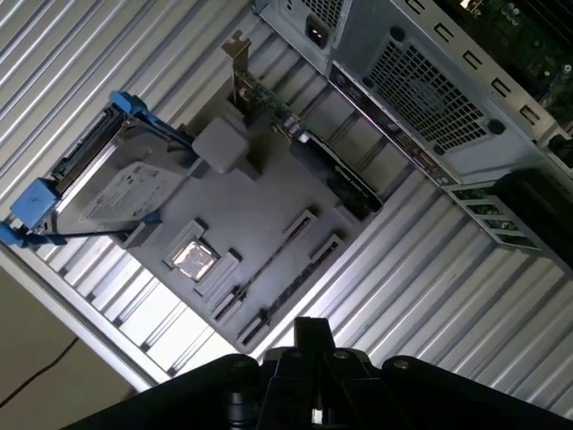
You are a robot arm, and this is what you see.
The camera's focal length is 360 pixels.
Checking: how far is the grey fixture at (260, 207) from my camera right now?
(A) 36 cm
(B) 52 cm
A
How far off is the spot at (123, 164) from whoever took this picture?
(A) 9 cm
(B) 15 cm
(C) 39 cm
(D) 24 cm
D
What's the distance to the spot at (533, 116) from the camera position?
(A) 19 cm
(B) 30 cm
A
